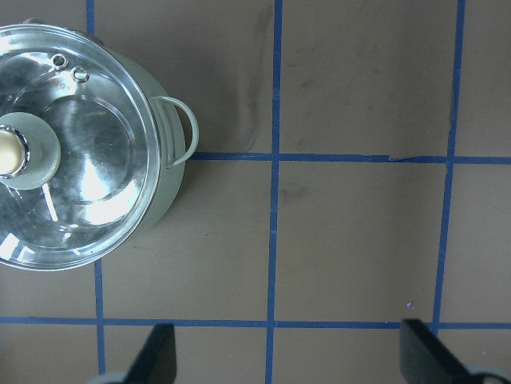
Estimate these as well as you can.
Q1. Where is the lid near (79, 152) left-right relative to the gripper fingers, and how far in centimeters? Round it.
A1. Maybe 22cm to the left.

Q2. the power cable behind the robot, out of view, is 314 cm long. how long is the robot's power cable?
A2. the power cable is 314 cm long.

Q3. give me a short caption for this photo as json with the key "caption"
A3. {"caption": "a pale pot with a glass lid on a brown surface marked with blue lines"}

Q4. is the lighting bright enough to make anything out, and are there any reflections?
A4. yes, it's lit well enough to see things clearly, and there are bright reflections on the glass.

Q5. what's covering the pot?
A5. a clear glass lid

